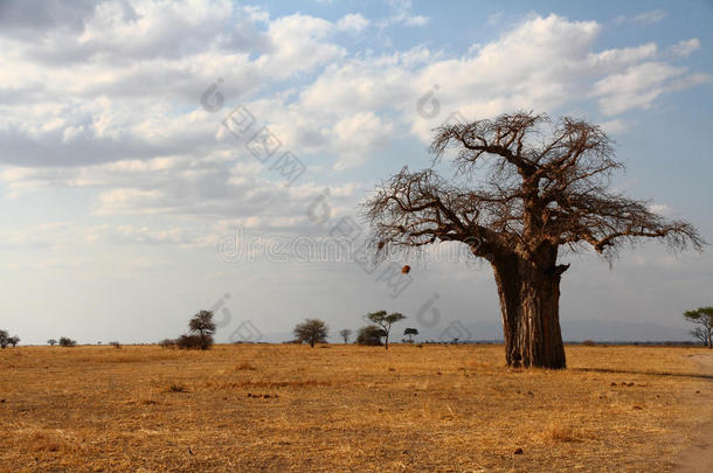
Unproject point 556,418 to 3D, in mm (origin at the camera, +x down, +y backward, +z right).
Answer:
(2789, -9211, 3066)

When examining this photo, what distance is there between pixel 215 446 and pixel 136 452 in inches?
35.0

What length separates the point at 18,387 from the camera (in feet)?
48.7

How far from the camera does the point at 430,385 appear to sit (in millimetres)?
14367

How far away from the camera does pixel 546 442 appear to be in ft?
24.1

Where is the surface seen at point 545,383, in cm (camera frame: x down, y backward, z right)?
(361, -1475, 462)

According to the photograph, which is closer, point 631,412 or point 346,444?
point 346,444

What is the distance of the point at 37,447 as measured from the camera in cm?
693

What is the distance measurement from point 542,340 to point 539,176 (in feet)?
16.3

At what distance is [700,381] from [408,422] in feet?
37.0

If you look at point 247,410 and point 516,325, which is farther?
point 516,325

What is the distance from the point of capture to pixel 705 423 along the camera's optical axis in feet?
29.1

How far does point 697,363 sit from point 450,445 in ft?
77.0

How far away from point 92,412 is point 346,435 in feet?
16.2

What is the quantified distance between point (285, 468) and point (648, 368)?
63.0 ft

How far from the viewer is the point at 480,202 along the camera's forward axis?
58.8 feet

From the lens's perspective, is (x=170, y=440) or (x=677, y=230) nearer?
(x=170, y=440)

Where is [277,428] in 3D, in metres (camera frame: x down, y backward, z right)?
(2.70, -8.48, -1.11)

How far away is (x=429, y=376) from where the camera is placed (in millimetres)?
17141

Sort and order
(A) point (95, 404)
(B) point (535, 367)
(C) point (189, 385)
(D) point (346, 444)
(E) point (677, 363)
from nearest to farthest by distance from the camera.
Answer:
(D) point (346, 444)
(A) point (95, 404)
(C) point (189, 385)
(B) point (535, 367)
(E) point (677, 363)

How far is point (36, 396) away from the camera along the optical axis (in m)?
12.8

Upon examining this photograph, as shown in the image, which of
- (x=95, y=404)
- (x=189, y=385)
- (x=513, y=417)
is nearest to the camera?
(x=513, y=417)

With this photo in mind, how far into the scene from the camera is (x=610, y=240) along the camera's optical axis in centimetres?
1666
